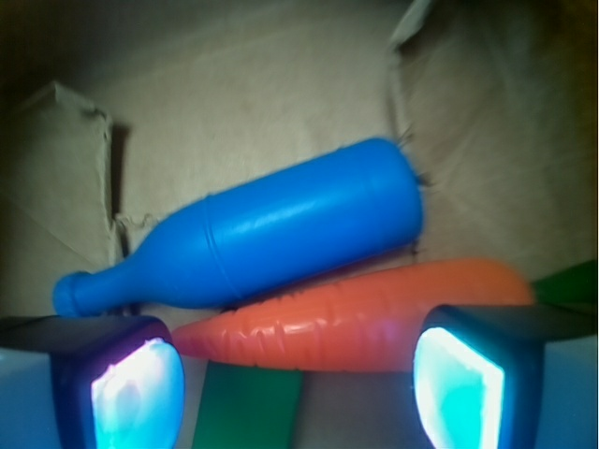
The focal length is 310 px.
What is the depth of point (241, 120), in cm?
11.7
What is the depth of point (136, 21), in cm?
11.8
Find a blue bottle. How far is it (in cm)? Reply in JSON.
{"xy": [346, 206], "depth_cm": 8.1}
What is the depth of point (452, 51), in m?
0.110
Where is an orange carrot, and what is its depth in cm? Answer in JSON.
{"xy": [358, 323], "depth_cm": 7.8}
